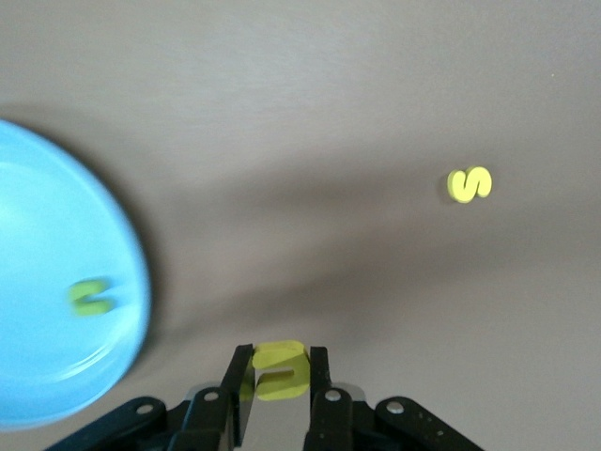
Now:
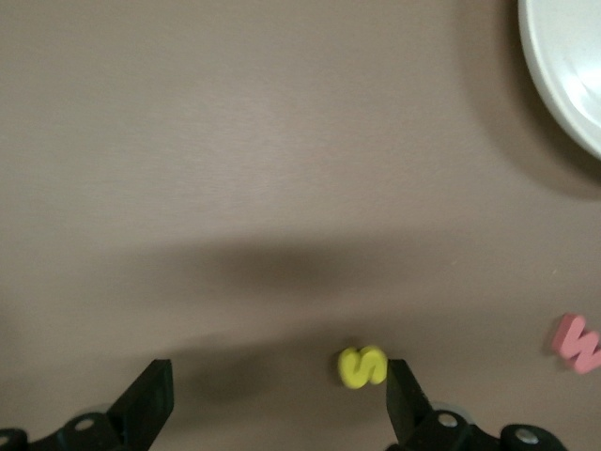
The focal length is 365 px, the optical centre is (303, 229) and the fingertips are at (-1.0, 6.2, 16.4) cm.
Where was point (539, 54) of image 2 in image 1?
out of view
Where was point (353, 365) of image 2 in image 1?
[461, 181]
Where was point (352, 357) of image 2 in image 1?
[459, 175]
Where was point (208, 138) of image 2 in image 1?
out of view
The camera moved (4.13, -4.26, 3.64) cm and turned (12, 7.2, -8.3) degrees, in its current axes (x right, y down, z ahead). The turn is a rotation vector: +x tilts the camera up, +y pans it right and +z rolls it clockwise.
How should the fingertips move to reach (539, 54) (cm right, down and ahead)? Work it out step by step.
In image 1: out of view, so can't triangulate
Depth by eye: about 18.8 cm
Right of the camera: about 12.3 cm
Down from the camera: about -9.1 cm
Offset = (right, down, depth) - fingertips = (12.3, -9.1, 18.8) - (-1.0, 6.2, 16.4) = (13.3, -15.3, 2.4) cm
Between the fingers? no
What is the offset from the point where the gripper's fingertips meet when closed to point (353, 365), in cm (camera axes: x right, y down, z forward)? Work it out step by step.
In image 1: (461, 181)
Lens distortion: small
Corrected for the turn = (461, 181) rotated by (-12, -7.2, 8.3) degrees = (409, 277)
Shift in y = 277 - 365 = -88 px
Pixels from centre = 277 - 229 = 48 px
Depth = (focal length * move down - pixels from centre * move ahead) / shift = (365 * (-4.26) - 48 * 3.64) / (-88) = (-1554.9 - 174.72) / (-88) = -1729.62 / (-88) = 19.7 cm
Right of the camera = (x - centre x) * depth / focal length = (353 - 303) * 19.7 / 365 = 2.7 cm
Down from the camera = (y - centre y) * depth / focal length = (365 - 229) * 19.7 / 365 = 7.3 cm
Offset = (right, down, depth) - fingertips = (2.7, 7.3, 19.7) - (-1.0, 6.2, 16.4) = (3.7, 1.1, 3.3) cm
Between the fingers? no
